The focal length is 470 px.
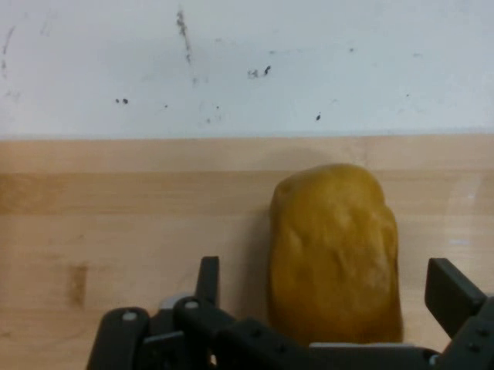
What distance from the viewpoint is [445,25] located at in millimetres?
289

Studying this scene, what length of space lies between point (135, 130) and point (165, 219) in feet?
0.219

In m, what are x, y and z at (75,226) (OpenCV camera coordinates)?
(-0.089, 0.022, 0.245)

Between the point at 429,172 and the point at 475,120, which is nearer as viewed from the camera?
the point at 429,172

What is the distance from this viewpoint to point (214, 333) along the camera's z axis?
116mm

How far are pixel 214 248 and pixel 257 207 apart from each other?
0.031 m

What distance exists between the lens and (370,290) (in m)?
0.179

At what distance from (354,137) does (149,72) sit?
0.134 meters

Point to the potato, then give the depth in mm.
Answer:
[335,246], 186 mm

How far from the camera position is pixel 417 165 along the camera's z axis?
246mm

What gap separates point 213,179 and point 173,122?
0.177ft

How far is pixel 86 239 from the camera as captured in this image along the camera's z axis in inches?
9.54

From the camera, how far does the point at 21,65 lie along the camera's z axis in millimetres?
301

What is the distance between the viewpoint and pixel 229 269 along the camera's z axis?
23.5 centimetres

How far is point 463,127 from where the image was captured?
0.266 m

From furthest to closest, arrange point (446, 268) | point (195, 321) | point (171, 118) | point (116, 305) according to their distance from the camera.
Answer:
point (171, 118), point (116, 305), point (446, 268), point (195, 321)

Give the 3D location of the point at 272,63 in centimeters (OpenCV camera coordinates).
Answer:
(1.5, -7.5, 28.9)

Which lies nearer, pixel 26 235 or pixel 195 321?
pixel 195 321
